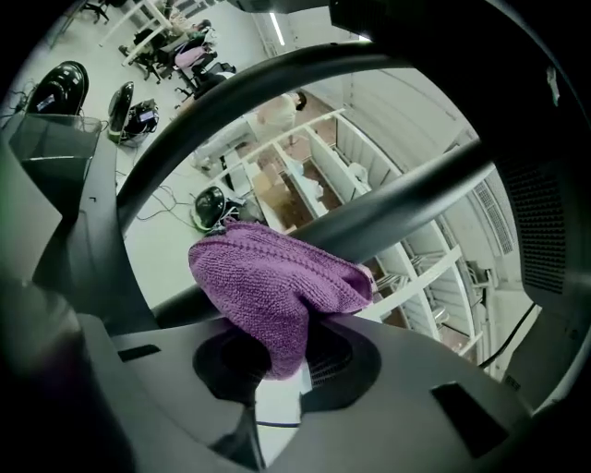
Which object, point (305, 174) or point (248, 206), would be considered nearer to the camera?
point (248, 206)

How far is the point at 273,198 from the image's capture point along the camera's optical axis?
1.36m

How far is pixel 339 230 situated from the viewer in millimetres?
110

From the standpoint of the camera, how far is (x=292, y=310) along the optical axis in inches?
3.02

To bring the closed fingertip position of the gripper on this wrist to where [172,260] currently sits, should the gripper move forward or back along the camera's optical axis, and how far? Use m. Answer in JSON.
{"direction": "forward", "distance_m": 0.660}

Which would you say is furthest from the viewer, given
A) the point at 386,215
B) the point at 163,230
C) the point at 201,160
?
the point at 201,160

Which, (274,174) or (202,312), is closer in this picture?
(202,312)

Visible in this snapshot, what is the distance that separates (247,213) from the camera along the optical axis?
4.591 ft

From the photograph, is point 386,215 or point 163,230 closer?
point 386,215

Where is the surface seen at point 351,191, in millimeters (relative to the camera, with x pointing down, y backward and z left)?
(-470, -1352, -617)

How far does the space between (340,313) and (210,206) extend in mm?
1205

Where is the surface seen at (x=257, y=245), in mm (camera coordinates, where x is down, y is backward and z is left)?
(5, -87, 22)

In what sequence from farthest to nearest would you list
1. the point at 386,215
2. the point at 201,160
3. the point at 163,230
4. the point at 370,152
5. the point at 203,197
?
the point at 201,160, the point at 370,152, the point at 203,197, the point at 163,230, the point at 386,215

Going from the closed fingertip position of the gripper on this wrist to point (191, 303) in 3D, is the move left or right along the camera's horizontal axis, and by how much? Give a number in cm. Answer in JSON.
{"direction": "left", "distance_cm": 10.8}

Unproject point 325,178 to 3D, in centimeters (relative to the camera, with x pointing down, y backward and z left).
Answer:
(-84.8, -192.4, -49.0)

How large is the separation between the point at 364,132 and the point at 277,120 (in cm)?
162.0

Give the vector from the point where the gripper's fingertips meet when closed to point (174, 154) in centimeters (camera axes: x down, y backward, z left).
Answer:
(-16.2, -3.1, 14.9)

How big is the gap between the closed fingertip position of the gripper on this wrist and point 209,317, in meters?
0.10

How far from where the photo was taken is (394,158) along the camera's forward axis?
70.26 inches

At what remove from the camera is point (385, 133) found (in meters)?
1.89

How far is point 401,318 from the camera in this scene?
1.30 meters

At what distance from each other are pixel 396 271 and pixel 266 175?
61.28 inches

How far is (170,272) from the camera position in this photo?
71.0 centimetres

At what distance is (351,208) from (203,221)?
48.79 inches

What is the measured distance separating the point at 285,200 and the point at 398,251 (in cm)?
117.8

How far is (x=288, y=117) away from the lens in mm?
1480

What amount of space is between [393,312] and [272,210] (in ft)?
6.17
